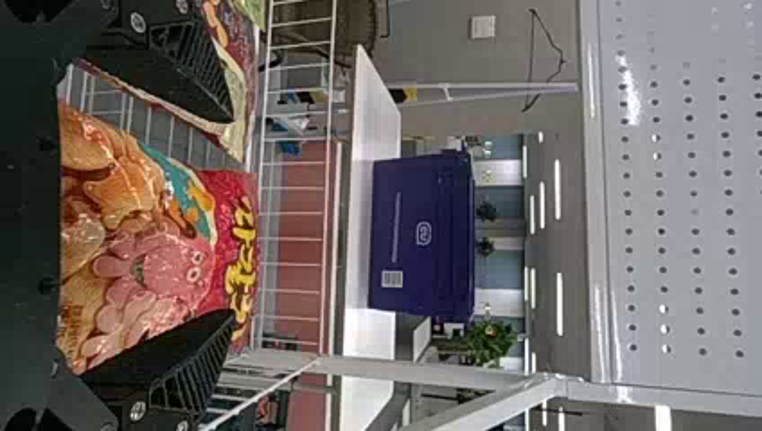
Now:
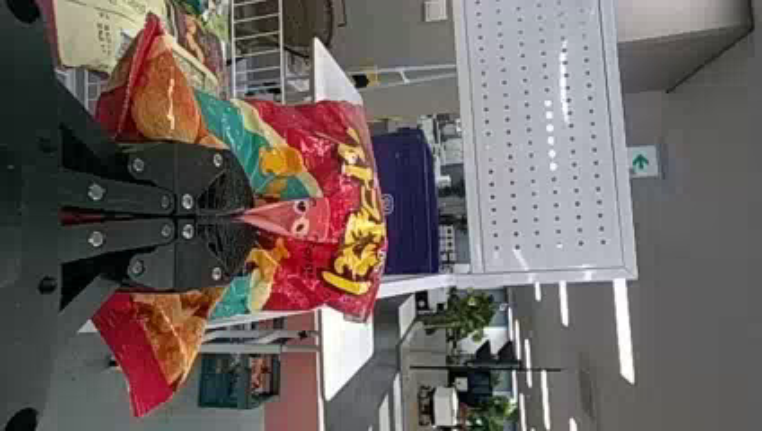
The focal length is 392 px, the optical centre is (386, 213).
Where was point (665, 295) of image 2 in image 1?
hidden
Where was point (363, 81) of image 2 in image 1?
[401, 96]
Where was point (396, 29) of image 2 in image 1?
[440, 44]
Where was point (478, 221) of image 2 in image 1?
[606, 302]
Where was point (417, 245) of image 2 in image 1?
[455, 285]
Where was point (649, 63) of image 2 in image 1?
hidden
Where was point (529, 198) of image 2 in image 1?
[689, 277]
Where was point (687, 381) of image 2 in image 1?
out of view
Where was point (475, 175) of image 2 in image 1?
[604, 234]
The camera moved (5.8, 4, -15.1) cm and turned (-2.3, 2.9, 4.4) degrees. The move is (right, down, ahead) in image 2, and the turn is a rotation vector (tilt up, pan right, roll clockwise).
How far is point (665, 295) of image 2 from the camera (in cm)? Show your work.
Match in image 1: hidden, so can't triangulate
Depth by eye ≈ 289.4 cm
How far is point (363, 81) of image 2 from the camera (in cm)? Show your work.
Match in image 1: (401, 96)
Lens distortion: small
Corrected for the turn = (401, 96) rotated by (2.3, -2.9, -4.4) degrees = (371, 79)
Parallax in x = 371 − 363 = 8 px, too small to triangulate
Depth by eye ≈ 230.1 cm
